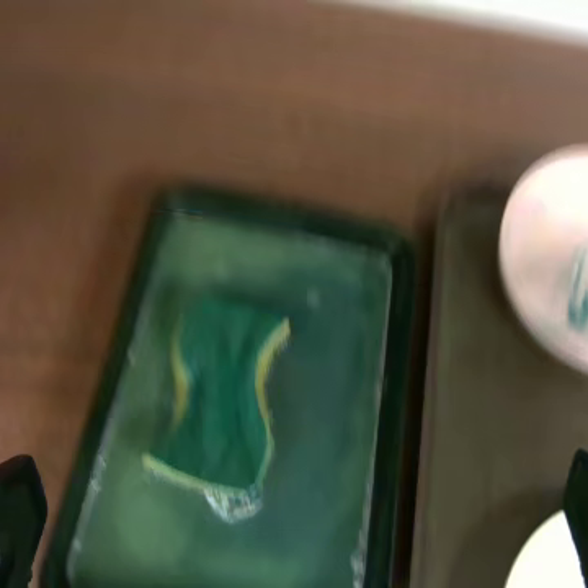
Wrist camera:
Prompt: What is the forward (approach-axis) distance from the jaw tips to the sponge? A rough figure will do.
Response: around 199 mm

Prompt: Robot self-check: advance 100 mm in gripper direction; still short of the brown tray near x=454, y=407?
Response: yes

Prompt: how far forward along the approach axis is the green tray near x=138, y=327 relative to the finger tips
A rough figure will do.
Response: around 246 mm

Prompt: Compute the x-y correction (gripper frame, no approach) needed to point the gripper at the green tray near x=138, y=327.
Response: left by 117 mm, down by 108 mm

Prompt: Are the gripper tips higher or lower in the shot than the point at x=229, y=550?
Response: higher

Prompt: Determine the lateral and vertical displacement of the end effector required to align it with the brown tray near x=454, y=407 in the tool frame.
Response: right by 106 mm, down by 170 mm

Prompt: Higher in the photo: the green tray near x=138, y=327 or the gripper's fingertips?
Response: the green tray near x=138, y=327

